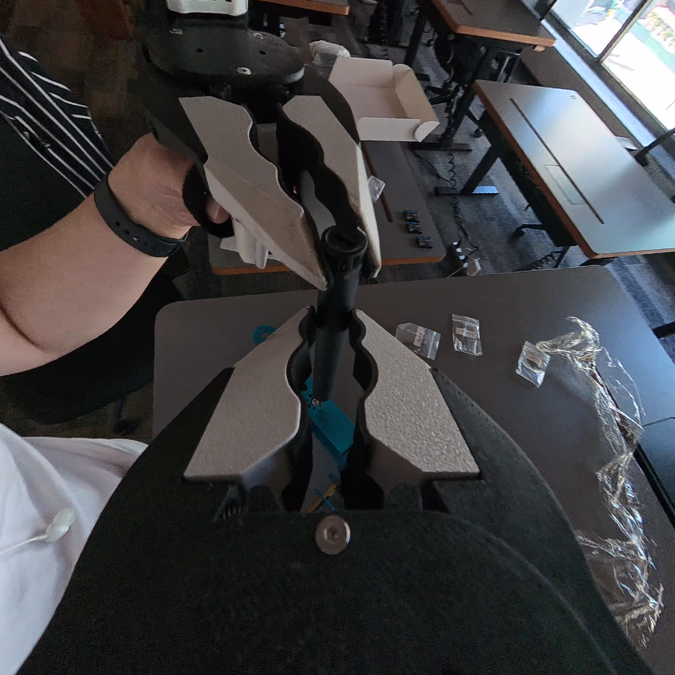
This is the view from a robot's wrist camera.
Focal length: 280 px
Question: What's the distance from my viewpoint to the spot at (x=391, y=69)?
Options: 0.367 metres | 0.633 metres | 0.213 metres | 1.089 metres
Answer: 1.089 metres

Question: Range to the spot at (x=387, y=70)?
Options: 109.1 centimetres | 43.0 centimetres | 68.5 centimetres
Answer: 109.1 centimetres

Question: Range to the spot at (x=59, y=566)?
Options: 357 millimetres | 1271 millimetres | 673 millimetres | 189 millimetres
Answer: 189 millimetres

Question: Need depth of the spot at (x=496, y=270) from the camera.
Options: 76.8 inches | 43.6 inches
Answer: 76.8 inches

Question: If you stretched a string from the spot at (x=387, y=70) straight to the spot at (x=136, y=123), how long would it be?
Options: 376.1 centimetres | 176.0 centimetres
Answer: 176.0 centimetres

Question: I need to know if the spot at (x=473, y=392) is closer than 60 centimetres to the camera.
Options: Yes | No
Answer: Yes

